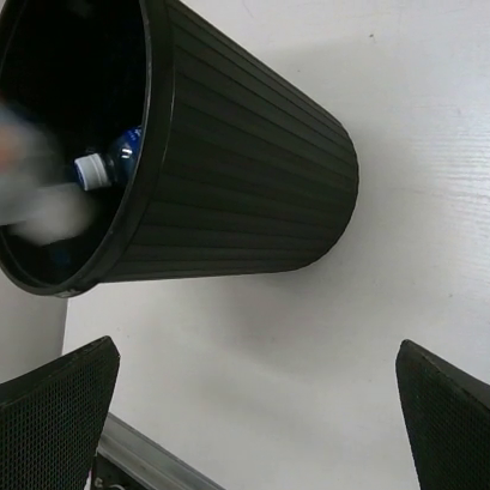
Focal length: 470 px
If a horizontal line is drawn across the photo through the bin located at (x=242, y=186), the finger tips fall below it.
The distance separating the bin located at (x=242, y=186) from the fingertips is 19.7 cm.
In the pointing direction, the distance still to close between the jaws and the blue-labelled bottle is 24.5 cm.
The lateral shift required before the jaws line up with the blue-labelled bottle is 14.4 cm to the left.
